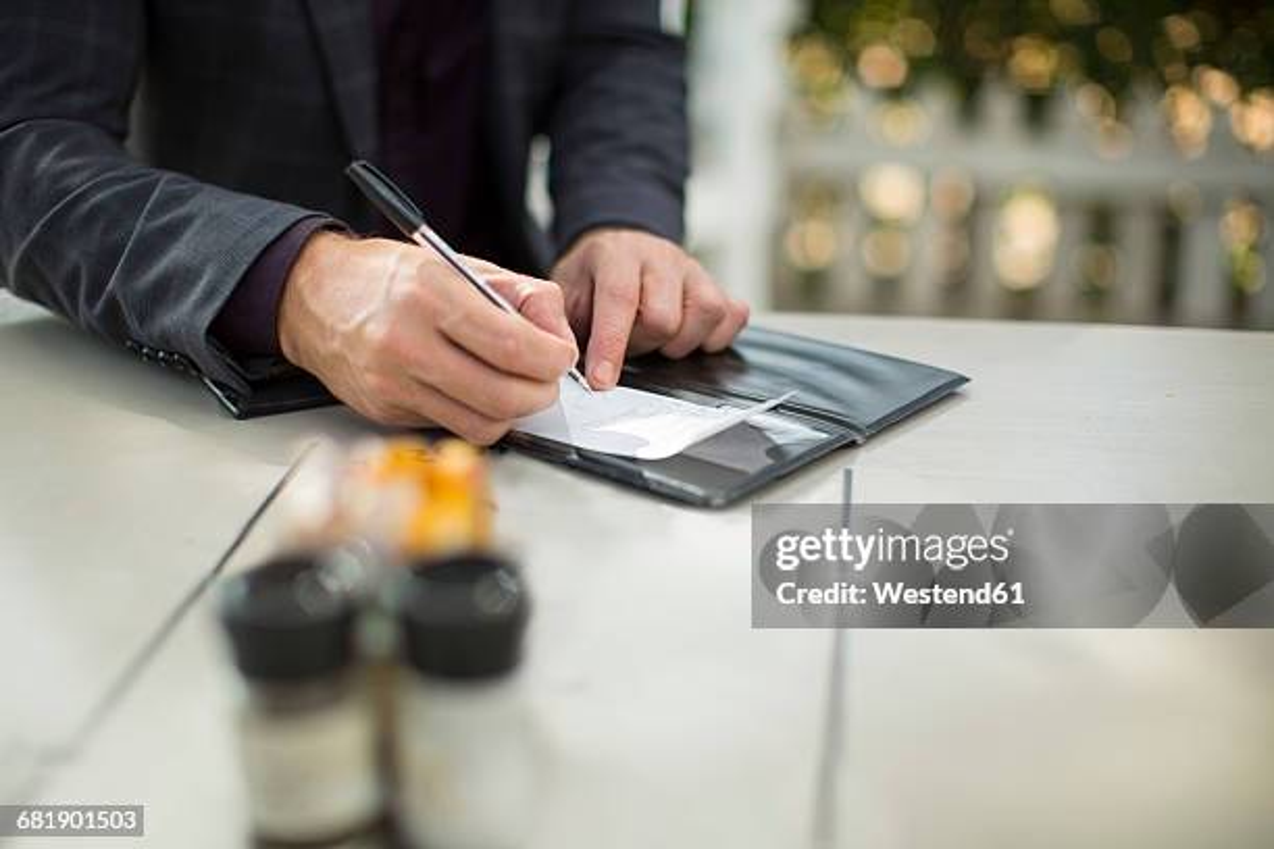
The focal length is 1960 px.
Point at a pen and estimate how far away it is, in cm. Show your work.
Pixel: (425, 234)
Edges: (350, 163), (592, 390)
Span in pixels = √((592 − 350)² + (390 − 163)²) = 332 px
Actual span ≈ 12.4 cm
Depth = focal length × actual span ÷ span in pixels = 1960 × 12.4 ÷ 332 = 73.2 cm
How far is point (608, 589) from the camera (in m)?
0.61
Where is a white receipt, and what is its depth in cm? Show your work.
Pixel: (633, 421)
Edges: (515, 427), (794, 394)
Span in pixels = √((794 − 515)² + (427 − 394)²) = 281 px
Actual span ≈ 10.5 cm
Depth = focal length × actual span ÷ span in pixels = 1960 × 10.5 ÷ 281 = 73.2 cm
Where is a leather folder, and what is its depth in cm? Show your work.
Pixel: (725, 377)
Edges: (238, 415), (962, 383)
Span in pixels = √((962 − 238)² + (415 − 383)²) = 725 px
Actual span ≈ 28.3 cm
Depth = focal length × actual span ÷ span in pixels = 1960 × 28.3 ÷ 725 = 76.5 cm
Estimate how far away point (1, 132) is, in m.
0.82
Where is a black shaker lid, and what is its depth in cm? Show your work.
Pixel: (290, 619)
Edges: (223, 623), (354, 614)
Span in pixels = √((354 − 223)² + (623 − 614)²) = 131 px
Actual span ≈ 3.2 cm
Depth = focal length × actual span ÷ span in pixels = 1960 × 3.2 ÷ 131 = 47.9 cm
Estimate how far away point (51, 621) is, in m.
0.60
